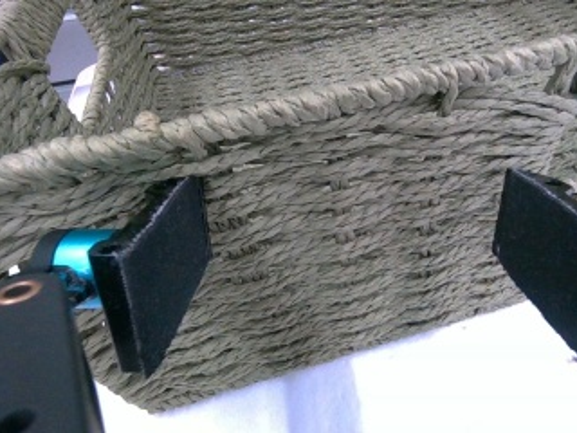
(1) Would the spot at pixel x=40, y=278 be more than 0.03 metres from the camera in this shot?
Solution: yes
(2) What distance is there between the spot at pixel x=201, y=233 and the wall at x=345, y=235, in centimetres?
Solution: 5.1 centimetres
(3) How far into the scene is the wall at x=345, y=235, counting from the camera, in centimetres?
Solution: 13.0 centimetres
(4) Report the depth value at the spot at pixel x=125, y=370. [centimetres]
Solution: 8.0 centimetres
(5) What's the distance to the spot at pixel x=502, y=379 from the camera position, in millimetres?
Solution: 154 millimetres
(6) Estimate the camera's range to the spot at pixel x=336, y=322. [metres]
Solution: 0.155 metres
